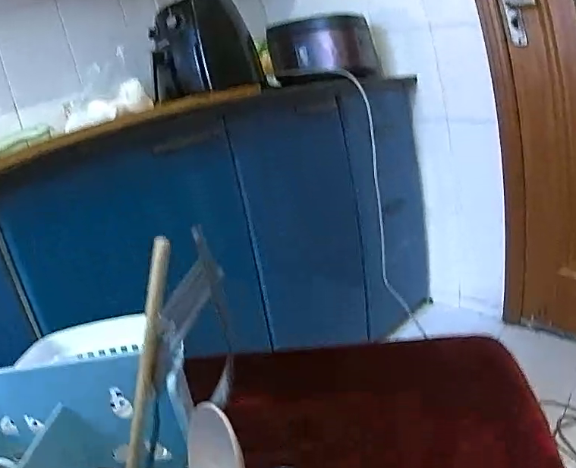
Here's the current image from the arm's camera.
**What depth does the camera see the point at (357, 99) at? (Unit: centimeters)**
approximately 121.9 cm

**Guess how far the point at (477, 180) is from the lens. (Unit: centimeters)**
approximately 138.6 cm

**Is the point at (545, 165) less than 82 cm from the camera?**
no

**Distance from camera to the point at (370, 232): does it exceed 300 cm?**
no

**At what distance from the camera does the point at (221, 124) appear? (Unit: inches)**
approximately 35.1 in

